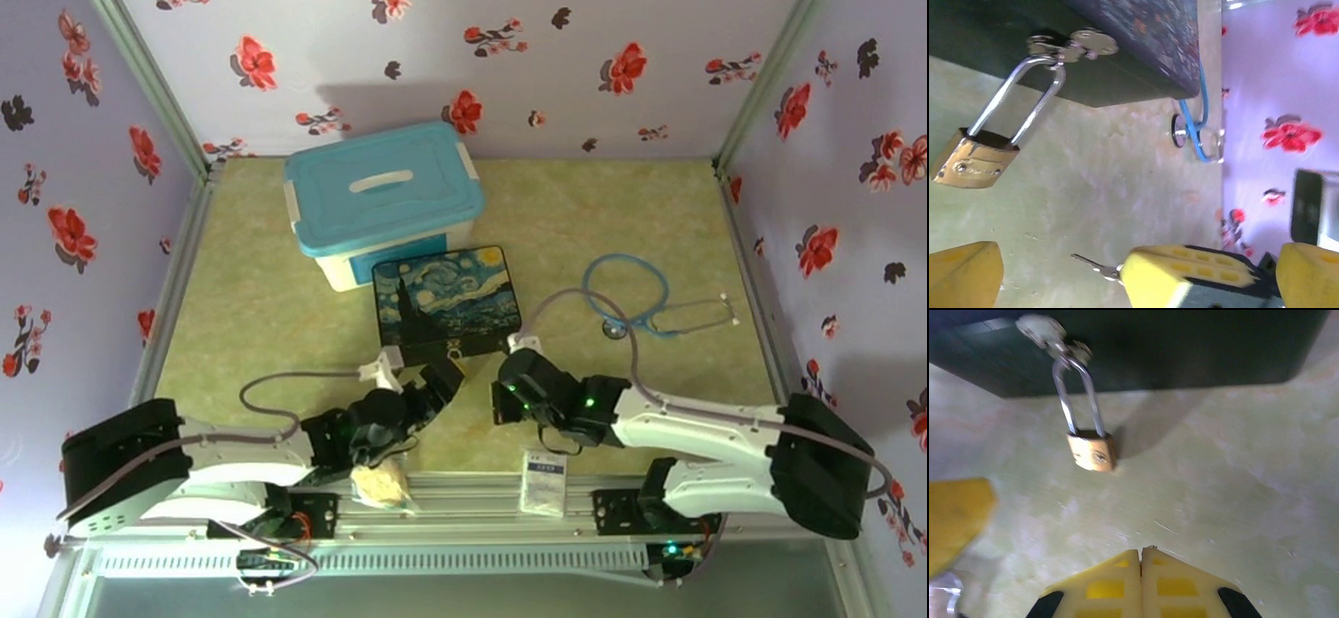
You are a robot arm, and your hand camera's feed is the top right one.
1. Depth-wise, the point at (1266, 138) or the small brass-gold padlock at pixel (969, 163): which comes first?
The small brass-gold padlock at pixel (969, 163)
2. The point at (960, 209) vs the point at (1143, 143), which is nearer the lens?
The point at (960, 209)
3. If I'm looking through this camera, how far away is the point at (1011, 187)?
~18.0 centimetres
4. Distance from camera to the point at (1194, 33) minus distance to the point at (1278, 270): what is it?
~12.0 centimetres
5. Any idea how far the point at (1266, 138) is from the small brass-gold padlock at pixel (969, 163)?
~68.1 centimetres
